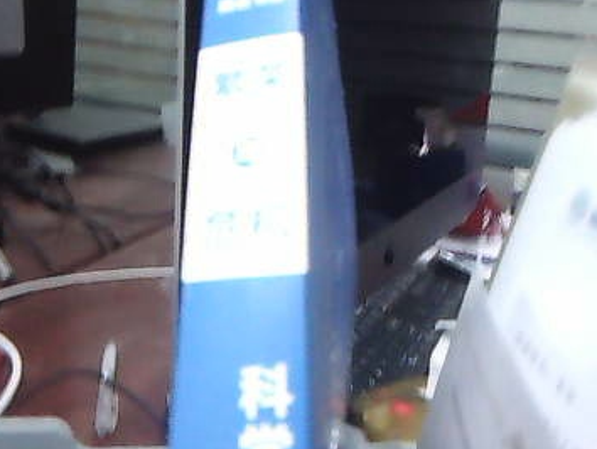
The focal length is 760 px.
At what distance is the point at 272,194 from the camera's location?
0.280 ft

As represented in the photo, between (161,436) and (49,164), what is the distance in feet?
2.464

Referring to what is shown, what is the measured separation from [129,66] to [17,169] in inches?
22.34

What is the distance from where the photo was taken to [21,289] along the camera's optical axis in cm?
82.5

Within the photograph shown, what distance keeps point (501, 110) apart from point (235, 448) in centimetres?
136.3

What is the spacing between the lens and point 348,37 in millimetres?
545

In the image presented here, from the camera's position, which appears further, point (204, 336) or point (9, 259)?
point (9, 259)

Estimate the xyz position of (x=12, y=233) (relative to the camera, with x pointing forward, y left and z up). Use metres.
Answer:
(0.983, 0.358, -0.010)

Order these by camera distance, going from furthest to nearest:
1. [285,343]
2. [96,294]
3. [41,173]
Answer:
[41,173], [96,294], [285,343]

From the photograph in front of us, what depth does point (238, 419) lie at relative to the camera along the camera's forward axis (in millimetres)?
78

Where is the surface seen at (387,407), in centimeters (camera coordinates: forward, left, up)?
(51.3, -5.8, -11.9)

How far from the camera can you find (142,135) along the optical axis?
149.9 cm

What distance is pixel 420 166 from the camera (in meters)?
0.736

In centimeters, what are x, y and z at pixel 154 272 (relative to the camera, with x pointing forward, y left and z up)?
(90.6, 16.7, -5.5)

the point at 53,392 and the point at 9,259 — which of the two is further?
the point at 9,259

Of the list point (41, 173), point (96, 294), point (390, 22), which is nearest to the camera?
point (390, 22)

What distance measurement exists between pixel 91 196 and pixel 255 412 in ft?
3.682

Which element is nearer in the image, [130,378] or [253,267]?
[253,267]

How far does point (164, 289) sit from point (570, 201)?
69.6cm

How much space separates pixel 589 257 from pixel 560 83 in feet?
3.905

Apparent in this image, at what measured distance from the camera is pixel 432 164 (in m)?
0.767

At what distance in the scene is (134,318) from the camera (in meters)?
0.804

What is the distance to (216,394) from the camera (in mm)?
80
